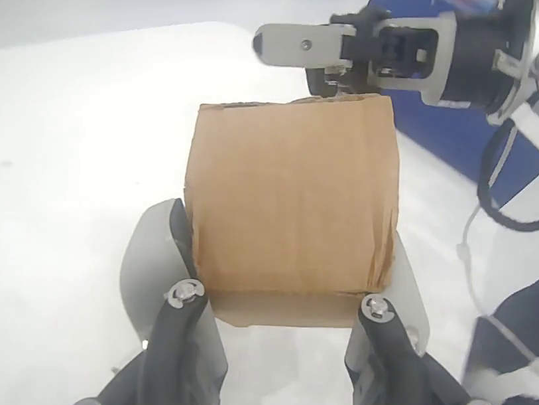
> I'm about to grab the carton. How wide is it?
approximately 7.8 cm
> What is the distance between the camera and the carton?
approximately 11.6 cm
